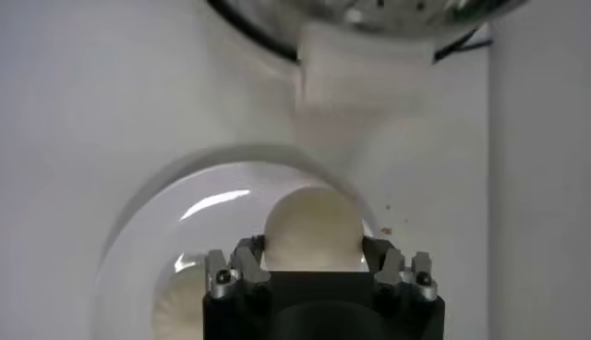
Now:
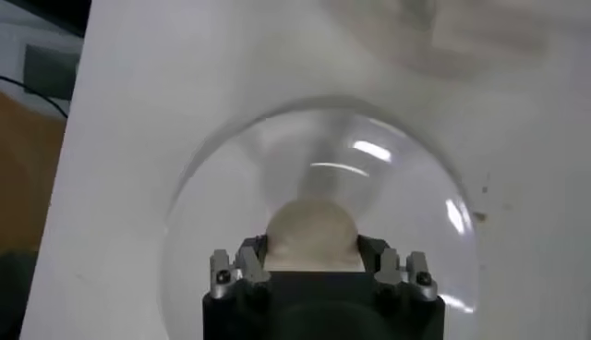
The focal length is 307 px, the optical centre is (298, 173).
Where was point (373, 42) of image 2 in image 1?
[272, 93]
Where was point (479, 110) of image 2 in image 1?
[373, 140]
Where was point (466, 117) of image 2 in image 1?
[363, 148]
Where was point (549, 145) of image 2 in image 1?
[434, 162]
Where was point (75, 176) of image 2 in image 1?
out of view
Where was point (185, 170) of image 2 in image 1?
[108, 234]
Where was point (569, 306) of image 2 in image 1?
[468, 294]
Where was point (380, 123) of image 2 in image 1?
[284, 167]
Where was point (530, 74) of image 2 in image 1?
[410, 104]
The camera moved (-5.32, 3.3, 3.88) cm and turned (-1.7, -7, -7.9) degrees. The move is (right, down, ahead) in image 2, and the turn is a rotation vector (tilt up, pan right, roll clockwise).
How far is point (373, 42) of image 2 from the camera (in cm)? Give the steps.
Match in image 1: (272, 93)
Lens distortion: small
Without the rotation = (272, 93) rotated by (1.7, 7, 7.9) degrees = (321, 83)
Shift in x = 321 - 373 = -52 px
Pixels from centre = 321 - 298 = 23 px
Depth = (focal length * move right - pixels from centre * move ahead) / shift = (307 * (-5.32) - 23 * 3.88) / (-52) = (-1633.24 - 89.24) / (-52) = -1722.48 / (-52) = 33.1 cm
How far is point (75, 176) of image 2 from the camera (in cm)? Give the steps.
Match in image 1: out of view, so can't triangulate
Depth ~ 30.5 cm
